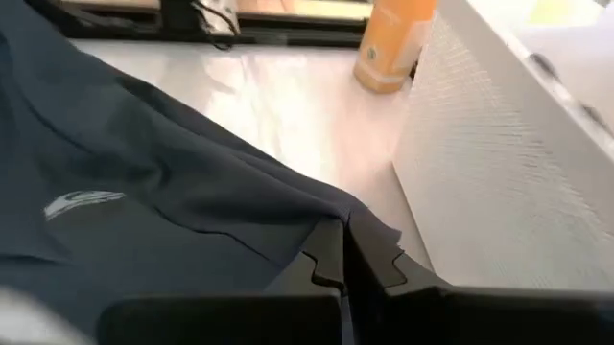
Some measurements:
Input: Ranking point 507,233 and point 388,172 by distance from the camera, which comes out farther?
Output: Probably point 388,172.
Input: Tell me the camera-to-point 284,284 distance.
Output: Close to 6.0cm.
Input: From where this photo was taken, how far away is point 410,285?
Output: It's roughly 5.9cm from the lens.
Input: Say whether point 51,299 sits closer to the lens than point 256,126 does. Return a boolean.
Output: true
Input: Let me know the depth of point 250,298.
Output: The depth is 3.5cm.
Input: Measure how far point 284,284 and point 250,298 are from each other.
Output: Somewhere around 2.7cm.
